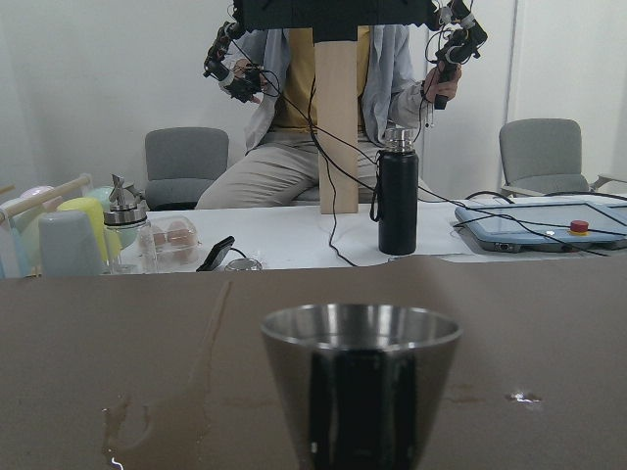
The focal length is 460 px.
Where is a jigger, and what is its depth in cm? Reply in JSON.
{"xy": [375, 413], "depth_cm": 19.8}
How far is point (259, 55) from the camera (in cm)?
145.5
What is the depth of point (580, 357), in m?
0.34
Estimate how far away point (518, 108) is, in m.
2.38
